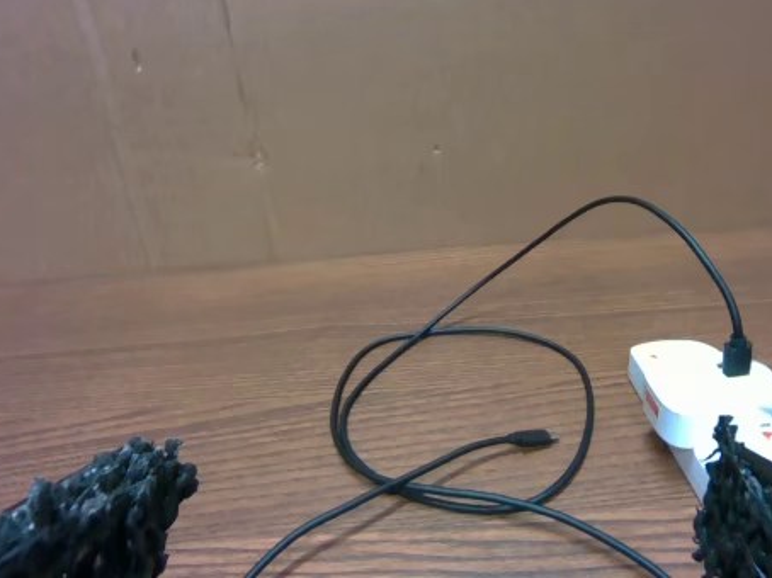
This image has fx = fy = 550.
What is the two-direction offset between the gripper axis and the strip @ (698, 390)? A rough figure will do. 0.14 meters to the right and 0.12 meters down.
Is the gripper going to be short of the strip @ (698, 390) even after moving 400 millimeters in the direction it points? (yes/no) No.
